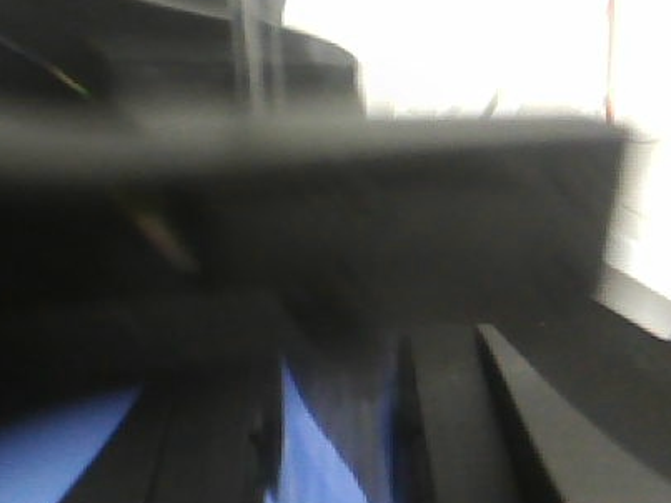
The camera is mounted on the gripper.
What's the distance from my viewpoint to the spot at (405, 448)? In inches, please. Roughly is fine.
4 inches.
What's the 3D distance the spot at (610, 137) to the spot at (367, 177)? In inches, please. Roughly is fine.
1 inch.
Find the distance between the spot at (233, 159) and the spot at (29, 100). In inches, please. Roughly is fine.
3 inches.
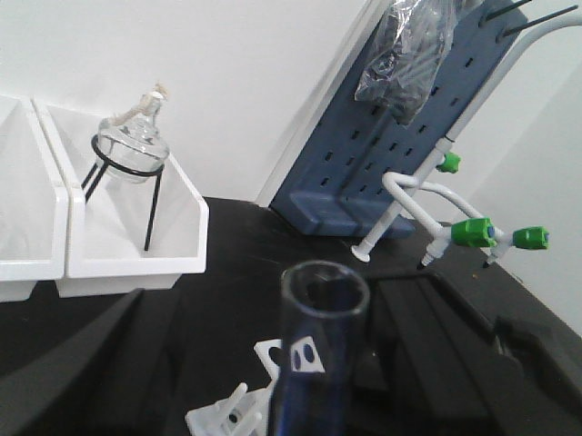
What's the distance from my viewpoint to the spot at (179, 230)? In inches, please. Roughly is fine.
21 inches.
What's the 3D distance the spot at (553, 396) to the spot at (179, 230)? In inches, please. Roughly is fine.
17 inches.
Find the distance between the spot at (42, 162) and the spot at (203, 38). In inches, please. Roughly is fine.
11 inches.
